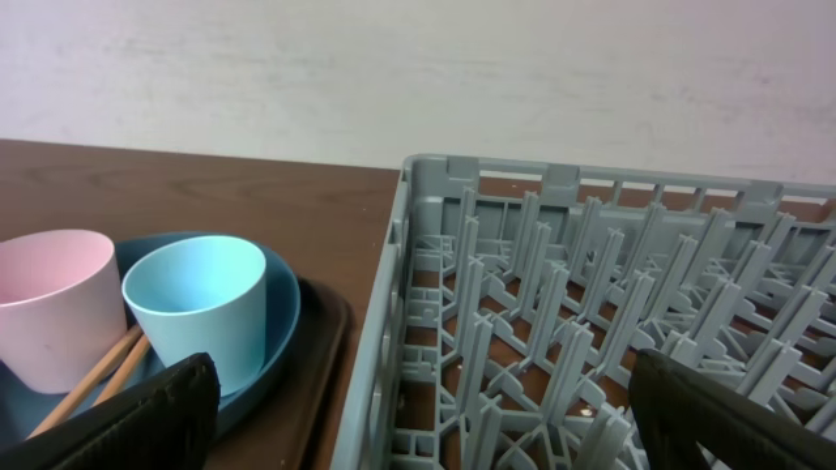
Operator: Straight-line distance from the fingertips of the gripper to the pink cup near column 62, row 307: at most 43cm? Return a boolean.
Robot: True
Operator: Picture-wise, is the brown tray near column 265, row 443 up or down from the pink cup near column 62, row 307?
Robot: Down
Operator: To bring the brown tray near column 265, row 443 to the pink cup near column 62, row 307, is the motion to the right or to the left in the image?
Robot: Left
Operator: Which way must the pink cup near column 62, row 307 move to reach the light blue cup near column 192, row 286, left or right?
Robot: Right
